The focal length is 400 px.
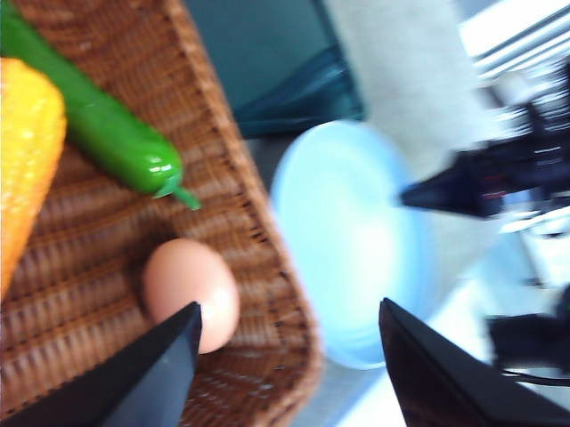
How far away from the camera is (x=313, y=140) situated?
14.41 inches

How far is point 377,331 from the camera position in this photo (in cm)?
36.8

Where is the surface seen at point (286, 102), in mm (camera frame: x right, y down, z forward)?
(-9, -101, 369)

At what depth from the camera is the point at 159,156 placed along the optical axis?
0.697ft

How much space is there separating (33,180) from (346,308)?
0.26 m

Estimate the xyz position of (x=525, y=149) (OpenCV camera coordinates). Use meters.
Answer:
(0.185, -0.052, 0.329)

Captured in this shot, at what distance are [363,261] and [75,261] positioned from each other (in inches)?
9.96

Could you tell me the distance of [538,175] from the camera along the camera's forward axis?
32.6 centimetres

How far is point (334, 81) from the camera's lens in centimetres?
43.8

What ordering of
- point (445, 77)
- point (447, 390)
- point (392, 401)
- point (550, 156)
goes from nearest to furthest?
point (447, 390), point (550, 156), point (392, 401), point (445, 77)

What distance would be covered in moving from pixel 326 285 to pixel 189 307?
231 mm

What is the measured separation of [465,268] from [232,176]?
420 millimetres

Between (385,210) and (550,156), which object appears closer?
(550,156)

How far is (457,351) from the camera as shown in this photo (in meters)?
0.09

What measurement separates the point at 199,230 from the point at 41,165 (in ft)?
0.30

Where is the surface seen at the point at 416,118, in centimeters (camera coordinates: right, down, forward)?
(17.0, -13.4, 57.5)

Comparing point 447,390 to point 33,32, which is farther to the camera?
point 33,32

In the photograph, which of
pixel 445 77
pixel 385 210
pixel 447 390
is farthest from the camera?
pixel 445 77

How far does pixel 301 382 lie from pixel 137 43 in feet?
0.69

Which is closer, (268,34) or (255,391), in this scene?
(255,391)

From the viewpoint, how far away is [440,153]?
23.65 inches

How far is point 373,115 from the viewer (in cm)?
48.5

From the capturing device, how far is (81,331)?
0.648ft
